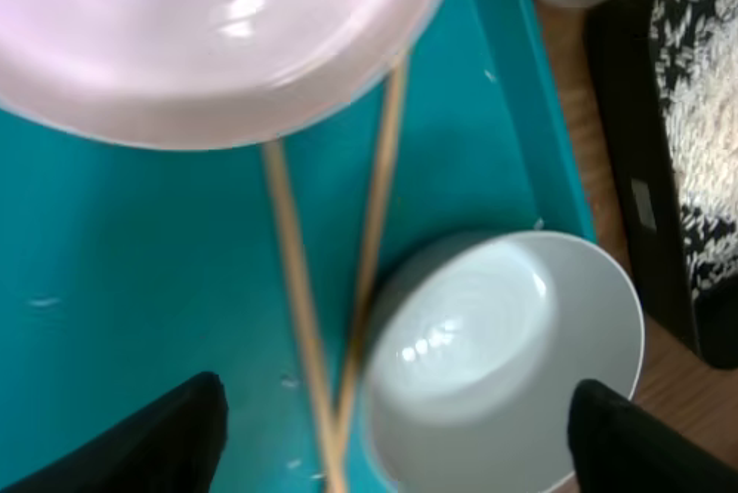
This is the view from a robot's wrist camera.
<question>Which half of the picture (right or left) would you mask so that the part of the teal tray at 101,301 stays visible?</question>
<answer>right</answer>
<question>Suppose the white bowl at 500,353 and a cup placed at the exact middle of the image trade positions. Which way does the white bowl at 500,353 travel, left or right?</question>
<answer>left</answer>
